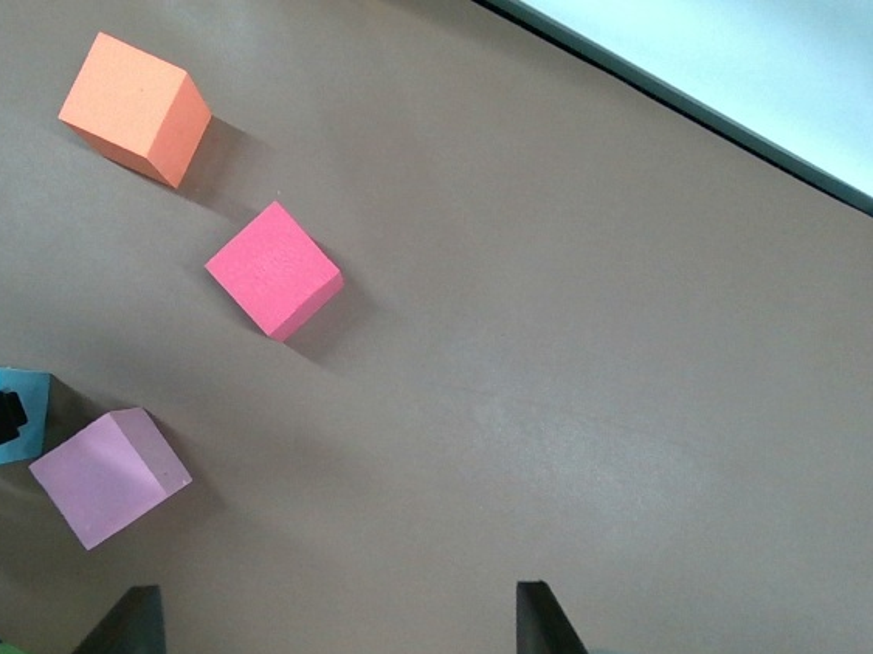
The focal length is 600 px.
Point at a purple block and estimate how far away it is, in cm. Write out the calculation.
Pixel: (117, 468)
Edges: (81, 431), (139, 515)
Size in pixels = √((139 − 81)² + (515 − 431)²) = 102 px
Real size ≈ 6.2 cm
Distance from the camera = focal length × real size ÷ size in pixels = 600 × 6.2 ÷ 102 = 36.5 cm
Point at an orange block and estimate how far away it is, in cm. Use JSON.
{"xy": [134, 104], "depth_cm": 36.3}
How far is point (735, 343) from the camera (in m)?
0.436
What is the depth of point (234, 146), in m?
0.427
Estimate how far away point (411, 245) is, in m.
0.430
